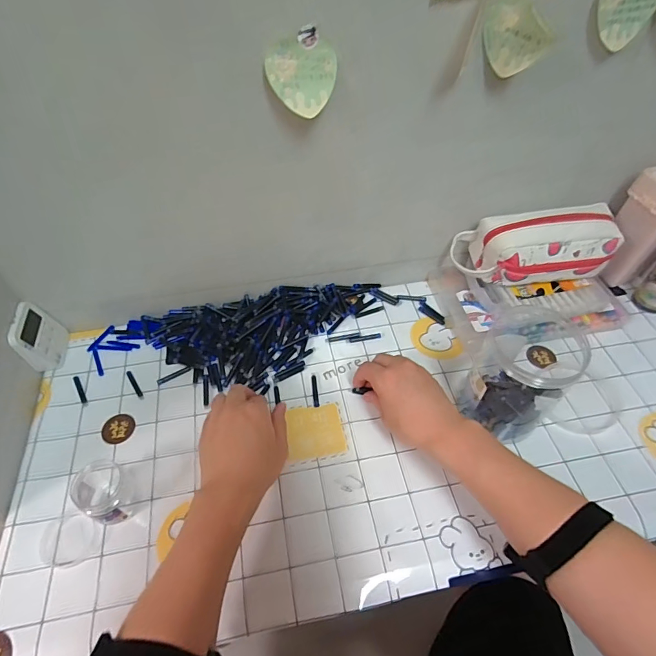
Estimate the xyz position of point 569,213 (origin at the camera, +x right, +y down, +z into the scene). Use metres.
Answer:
(0.339, -0.161, 0.588)

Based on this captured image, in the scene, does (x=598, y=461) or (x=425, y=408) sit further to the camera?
(x=598, y=461)

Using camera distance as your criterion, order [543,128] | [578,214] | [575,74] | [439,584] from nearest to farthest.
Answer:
[439,584], [575,74], [543,128], [578,214]

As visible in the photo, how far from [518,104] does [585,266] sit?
0.807 feet

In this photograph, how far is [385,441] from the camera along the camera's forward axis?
51.9 centimetres

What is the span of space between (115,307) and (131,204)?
0.537 feet

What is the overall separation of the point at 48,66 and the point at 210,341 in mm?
354

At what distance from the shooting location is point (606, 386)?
57.6 centimetres

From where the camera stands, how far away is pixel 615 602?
12.26 inches

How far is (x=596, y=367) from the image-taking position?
23.51 inches

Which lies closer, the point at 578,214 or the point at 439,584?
the point at 439,584

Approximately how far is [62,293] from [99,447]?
0.231 metres

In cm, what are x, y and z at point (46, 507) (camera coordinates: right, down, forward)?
(-31.1, 19.9, 46.2)

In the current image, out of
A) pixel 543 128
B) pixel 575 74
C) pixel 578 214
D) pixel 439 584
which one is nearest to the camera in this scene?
pixel 439 584

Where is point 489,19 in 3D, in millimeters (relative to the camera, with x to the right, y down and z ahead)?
(161, -308, 417)

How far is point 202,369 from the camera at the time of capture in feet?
1.903

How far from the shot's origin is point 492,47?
434 mm

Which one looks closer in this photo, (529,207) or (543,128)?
(543,128)

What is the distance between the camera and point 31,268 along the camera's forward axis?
1.822 ft

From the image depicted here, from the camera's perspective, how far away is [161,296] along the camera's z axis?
63.9 cm

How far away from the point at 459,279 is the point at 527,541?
407 mm

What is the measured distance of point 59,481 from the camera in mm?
481

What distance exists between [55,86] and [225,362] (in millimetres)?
365
